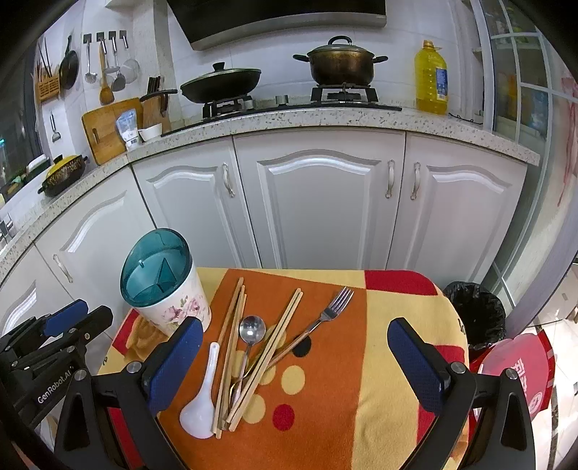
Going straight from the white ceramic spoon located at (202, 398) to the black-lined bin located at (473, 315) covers 0.852 m.
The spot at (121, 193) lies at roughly 0.606 m from the camera.
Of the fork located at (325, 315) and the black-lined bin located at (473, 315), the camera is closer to the fork.
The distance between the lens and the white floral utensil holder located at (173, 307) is 0.251 m.
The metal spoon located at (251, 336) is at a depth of 0.298 m.
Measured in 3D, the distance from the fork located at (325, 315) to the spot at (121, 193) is 0.788 m.
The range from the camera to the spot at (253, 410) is 0.226 m.
